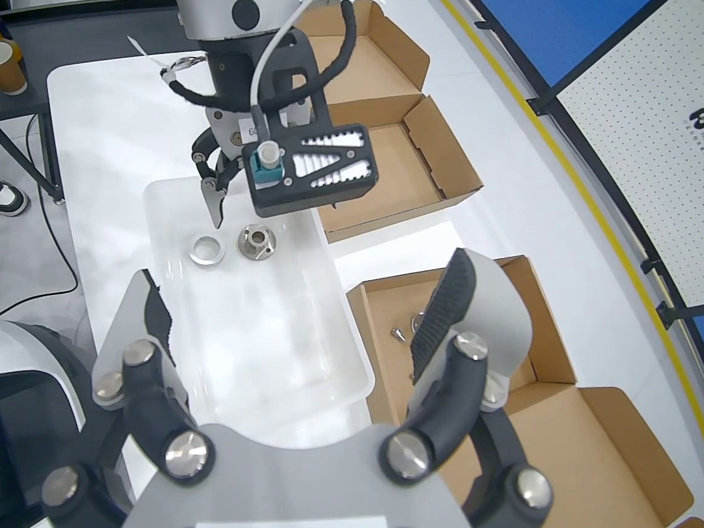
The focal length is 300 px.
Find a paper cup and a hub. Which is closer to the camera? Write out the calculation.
Paper cup: at (2, 66), depth ≈ 57.1 cm
Hub: at (257, 241), depth ≈ 43.3 cm
Comparison: 43.3 < 57.1
Closer to the camera: hub
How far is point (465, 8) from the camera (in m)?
1.923
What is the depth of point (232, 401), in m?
0.361
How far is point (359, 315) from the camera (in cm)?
39.6
